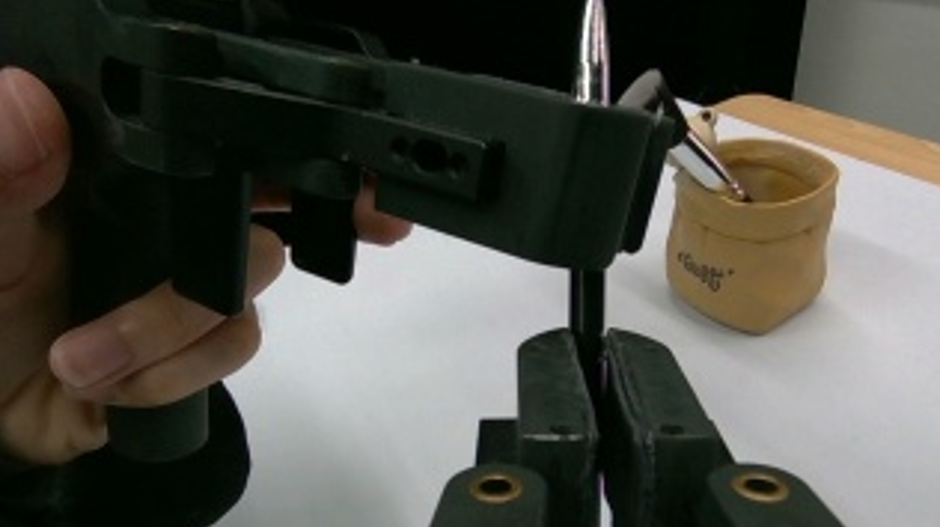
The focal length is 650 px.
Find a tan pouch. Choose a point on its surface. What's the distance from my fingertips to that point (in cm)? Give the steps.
Where the fingertips would meet: pixel (582, 382), depth ≈ 11.2 cm
Tan pouch: pixel (751, 242), depth ≈ 30.8 cm
Forward = object depth − fingertip depth = 30.8 − 11.2 = 19.6 cm
Right of the fingertips ≈ 9.6 cm
Down from the fingertips ≈ -5.5 cm
Straight-line distance = √(forward² + right² + down²) = √(19.6² + 9.6² + (-5.5)²) = 22.5 cm
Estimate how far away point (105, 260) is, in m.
0.147
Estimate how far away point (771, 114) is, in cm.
59.8
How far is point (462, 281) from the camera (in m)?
0.426
